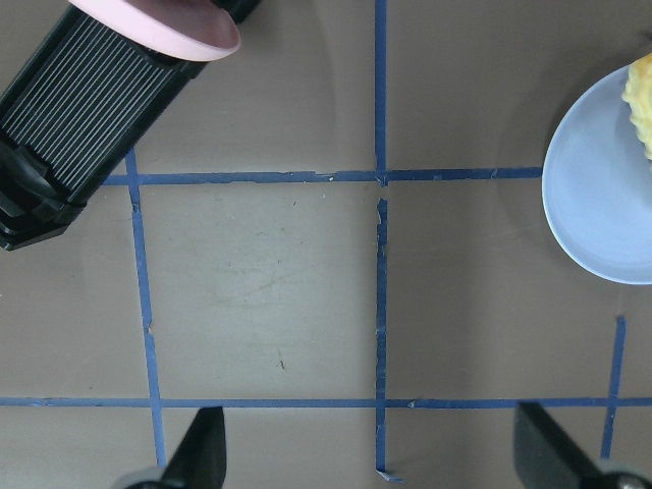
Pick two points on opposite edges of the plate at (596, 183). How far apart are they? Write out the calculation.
Physical size ≈ 17.1 cm
Edge pixels: (596, 84), (596, 274)
Size in pixels = 274 − 84 = 190 px
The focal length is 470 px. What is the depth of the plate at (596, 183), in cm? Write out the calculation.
Distance = focal length × physical size ÷ size in pixels = 470 × 17.1 ÷ 190 = 42.3 cm
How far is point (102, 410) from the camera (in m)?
0.51
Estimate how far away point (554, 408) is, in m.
0.49
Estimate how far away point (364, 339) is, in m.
0.48
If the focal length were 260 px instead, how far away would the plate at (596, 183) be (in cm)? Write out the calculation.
Distance = focal length × physical size ÷ size in pixels = 260 × 17.1 ÷ 190 = 23.4 cm
